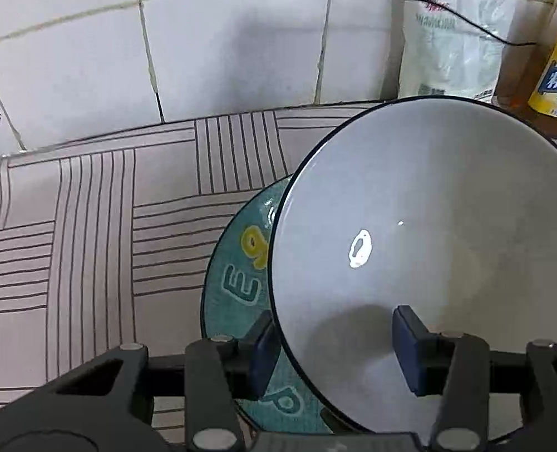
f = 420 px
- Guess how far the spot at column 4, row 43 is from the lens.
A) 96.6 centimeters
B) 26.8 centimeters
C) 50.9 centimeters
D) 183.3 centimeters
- B) 26.8 centimeters
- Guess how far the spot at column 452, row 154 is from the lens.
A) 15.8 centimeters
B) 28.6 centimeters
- A) 15.8 centimeters
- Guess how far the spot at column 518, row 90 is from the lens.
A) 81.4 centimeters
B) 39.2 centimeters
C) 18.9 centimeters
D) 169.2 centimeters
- B) 39.2 centimeters
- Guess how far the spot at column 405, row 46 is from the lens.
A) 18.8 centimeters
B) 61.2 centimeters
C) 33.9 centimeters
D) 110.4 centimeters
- C) 33.9 centimeters
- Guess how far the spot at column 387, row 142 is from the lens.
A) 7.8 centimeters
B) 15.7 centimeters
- B) 15.7 centimeters
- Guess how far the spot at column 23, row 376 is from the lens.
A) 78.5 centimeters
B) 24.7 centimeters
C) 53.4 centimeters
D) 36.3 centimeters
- B) 24.7 centimeters
